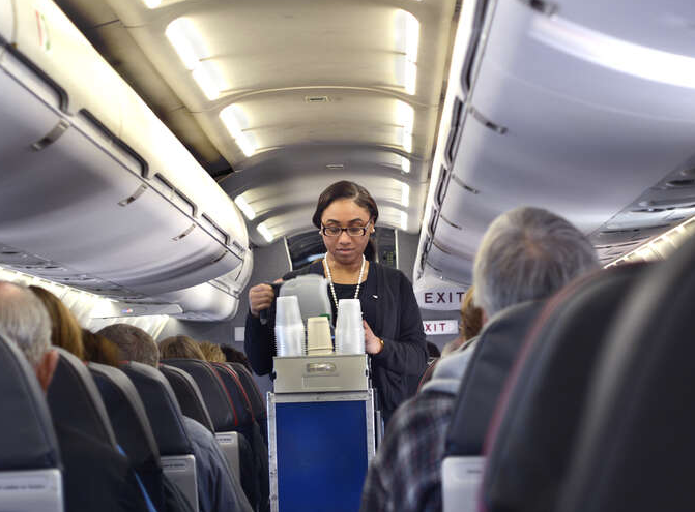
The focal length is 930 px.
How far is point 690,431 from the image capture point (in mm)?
802

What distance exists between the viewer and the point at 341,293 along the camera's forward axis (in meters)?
4.03

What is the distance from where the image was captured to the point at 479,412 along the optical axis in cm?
147

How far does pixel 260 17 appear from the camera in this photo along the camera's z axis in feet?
25.2

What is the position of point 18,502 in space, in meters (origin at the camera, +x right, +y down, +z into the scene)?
(-0.66, 0.49, 1.82)

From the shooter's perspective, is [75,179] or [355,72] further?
[355,72]

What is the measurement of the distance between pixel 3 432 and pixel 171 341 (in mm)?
5645

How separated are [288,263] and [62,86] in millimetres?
14914

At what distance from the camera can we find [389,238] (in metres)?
20.5

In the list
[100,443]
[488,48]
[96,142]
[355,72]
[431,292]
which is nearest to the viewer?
[100,443]

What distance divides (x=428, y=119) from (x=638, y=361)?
10.3 metres

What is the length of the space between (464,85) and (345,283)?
210cm

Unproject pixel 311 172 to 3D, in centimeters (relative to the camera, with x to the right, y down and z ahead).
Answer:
(-56, -129, 1425)

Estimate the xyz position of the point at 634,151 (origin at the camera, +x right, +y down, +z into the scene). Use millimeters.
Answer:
(1734, -632, 5656)

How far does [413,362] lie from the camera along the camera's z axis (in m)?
3.91

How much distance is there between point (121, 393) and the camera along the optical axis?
263cm

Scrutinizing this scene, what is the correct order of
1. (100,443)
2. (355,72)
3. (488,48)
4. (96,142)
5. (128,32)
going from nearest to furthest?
(100,443) → (488,48) → (96,142) → (128,32) → (355,72)

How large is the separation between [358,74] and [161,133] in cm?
252

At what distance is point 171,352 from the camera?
7391mm

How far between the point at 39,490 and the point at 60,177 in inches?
181

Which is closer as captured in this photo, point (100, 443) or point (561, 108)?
point (100, 443)

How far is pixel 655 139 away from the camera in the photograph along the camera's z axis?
17.5 ft

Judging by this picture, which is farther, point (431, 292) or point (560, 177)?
point (431, 292)
